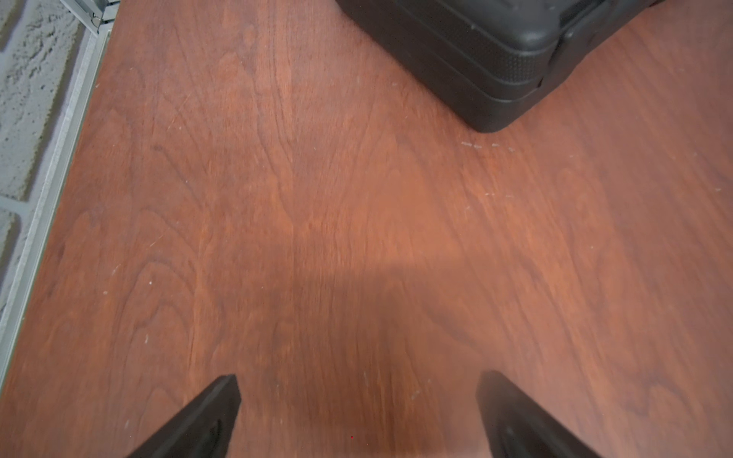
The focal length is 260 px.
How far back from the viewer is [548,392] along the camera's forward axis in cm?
12.7

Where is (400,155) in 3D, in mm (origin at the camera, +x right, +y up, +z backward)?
(26, 50, -178)

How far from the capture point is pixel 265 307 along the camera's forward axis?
0.515ft

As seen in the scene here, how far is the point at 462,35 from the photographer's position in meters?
0.135

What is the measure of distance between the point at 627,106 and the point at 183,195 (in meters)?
0.316

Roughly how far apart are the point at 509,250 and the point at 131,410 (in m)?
0.236

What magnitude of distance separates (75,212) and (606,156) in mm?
382

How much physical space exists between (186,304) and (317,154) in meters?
0.127

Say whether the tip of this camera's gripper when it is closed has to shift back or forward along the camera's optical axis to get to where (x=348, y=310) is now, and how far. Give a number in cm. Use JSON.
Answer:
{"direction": "forward", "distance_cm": 5.5}

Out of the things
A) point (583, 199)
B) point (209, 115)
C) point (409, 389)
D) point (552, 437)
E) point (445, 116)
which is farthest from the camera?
point (209, 115)

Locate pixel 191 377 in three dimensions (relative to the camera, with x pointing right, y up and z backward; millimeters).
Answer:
(-100, -80, -149)

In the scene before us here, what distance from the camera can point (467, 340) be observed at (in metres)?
0.138

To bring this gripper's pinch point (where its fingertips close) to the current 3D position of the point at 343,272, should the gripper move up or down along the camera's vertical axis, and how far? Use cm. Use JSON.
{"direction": "up", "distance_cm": 2.7}

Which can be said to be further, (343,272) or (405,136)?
(405,136)

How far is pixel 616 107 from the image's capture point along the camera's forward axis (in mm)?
171

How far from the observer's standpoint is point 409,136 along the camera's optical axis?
0.182 metres

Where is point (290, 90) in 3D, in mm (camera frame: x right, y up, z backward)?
(-59, 107, -209)

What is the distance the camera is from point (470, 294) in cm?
14.5

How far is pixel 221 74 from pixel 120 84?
0.106 m

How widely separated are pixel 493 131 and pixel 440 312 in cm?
11.5

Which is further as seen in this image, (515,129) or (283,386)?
(515,129)

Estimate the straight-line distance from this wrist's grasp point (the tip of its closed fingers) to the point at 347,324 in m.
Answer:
0.053

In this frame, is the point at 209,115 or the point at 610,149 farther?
the point at 209,115

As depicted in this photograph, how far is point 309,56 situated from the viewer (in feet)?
0.715

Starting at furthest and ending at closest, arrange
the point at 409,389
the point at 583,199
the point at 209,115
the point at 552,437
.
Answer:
the point at 209,115 → the point at 583,199 → the point at 409,389 → the point at 552,437

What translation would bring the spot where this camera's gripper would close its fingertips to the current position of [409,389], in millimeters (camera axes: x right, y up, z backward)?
(24, -27, -39)

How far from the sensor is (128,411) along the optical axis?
14.8 centimetres
